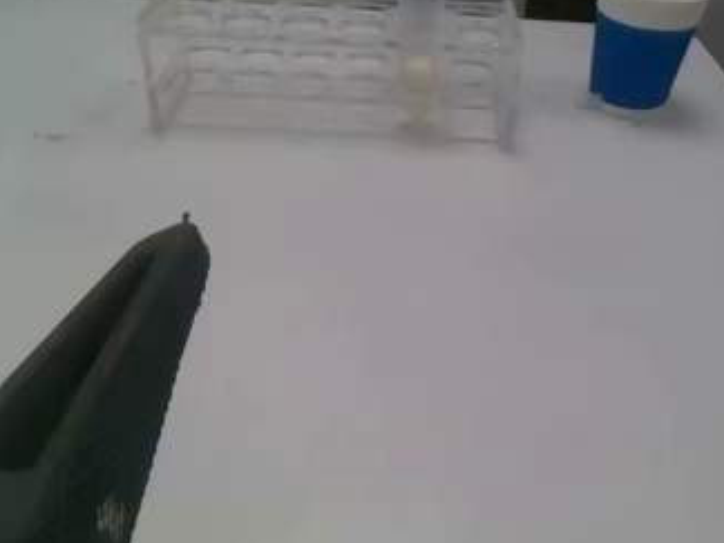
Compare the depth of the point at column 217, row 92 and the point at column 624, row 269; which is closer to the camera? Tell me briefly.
the point at column 624, row 269

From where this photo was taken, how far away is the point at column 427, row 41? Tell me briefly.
Maybe 469 mm.

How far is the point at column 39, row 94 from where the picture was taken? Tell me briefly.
532 mm from the camera.

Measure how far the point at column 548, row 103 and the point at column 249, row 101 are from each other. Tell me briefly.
My estimate is 218 mm.

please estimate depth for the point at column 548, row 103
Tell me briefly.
535 mm from the camera.

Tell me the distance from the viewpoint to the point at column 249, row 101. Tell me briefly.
That's 512 mm.

